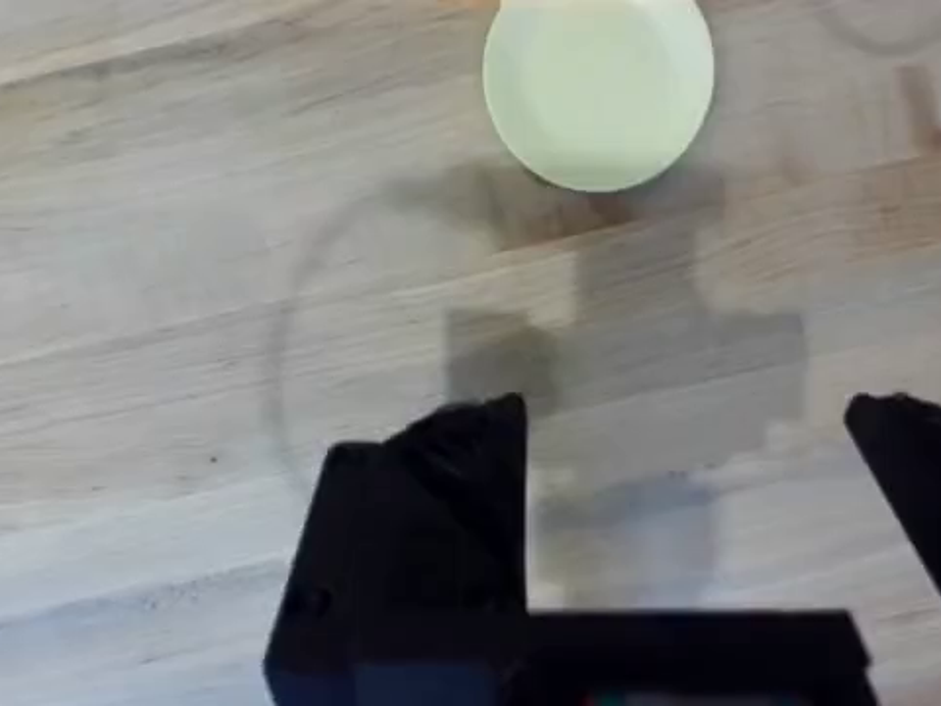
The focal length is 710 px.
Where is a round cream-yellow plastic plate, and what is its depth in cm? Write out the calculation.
Position in the image: (598, 65)
Edge pixels: (487, 96), (710, 96)
Size in pixels = 710 - 487 = 223 px
Real size ≈ 11.2 cm
Distance from the camera = focal length * real size / size in pixels = 710 * 11.2 / 223 = 35.7 cm
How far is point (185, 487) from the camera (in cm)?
39.3
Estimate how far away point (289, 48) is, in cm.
36.1
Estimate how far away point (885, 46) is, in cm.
36.0
